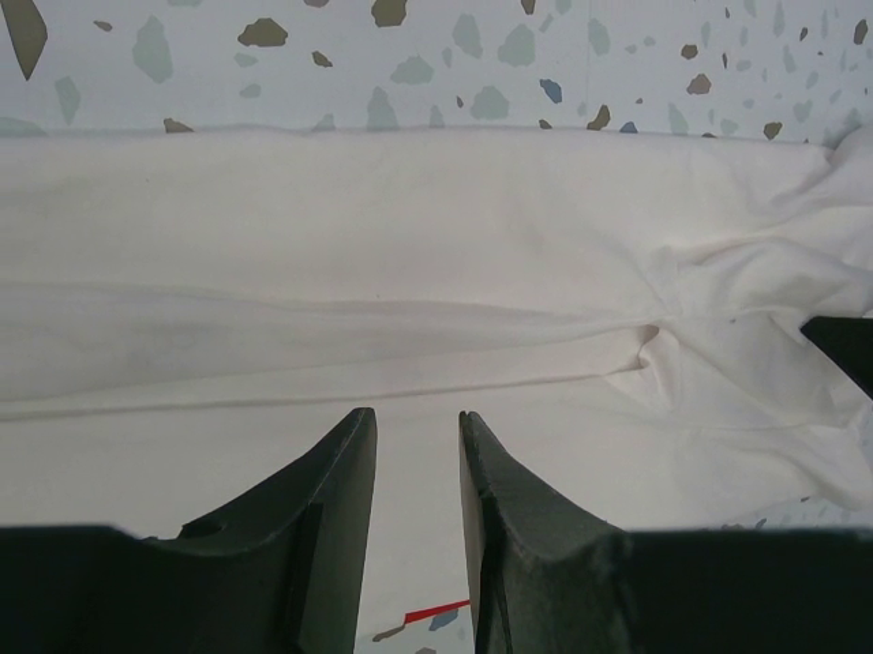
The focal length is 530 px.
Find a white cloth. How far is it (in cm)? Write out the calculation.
Pixel: (604, 293)
Endpoints: (435, 134), (437, 604)
Size in pixels = sqrt((437 - 435)**2 + (604 - 134)**2) = 470 px
Real size ~ 24.7 cm
Distance from the camera = focal length * real size / size in pixels = 530 * 24.7 / 470 = 27.9 cm
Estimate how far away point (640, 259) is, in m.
0.313
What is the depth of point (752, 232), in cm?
33.1
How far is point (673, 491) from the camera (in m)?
0.367
